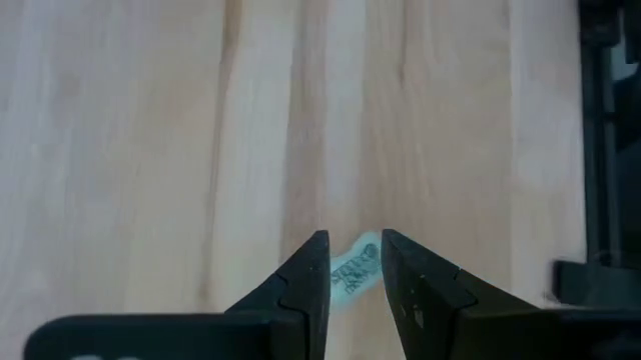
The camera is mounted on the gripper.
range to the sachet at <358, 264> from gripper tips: 0.082 m
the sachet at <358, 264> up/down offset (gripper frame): down: 0.052 m
